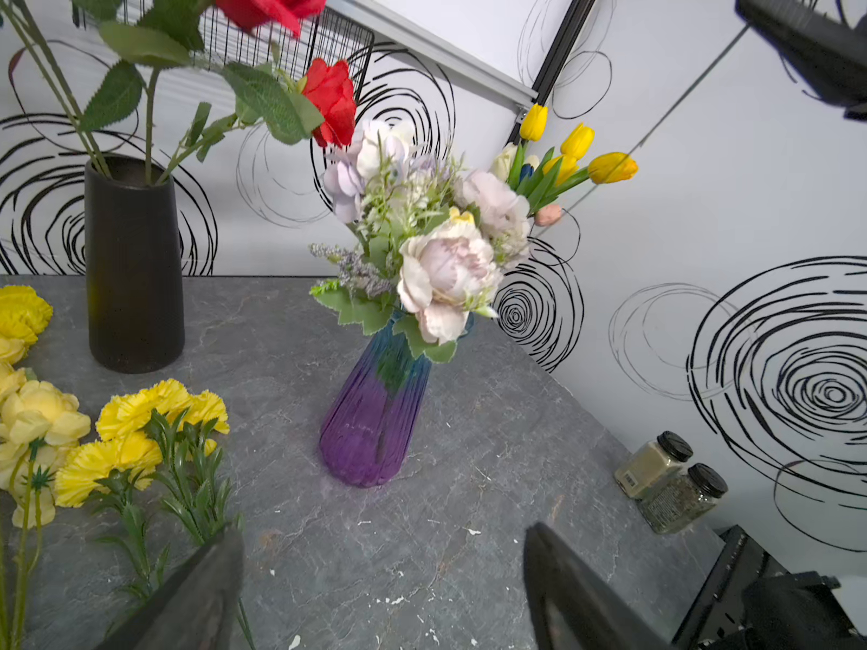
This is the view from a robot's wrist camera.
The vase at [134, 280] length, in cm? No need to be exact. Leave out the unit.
22

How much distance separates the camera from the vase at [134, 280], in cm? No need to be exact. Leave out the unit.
37

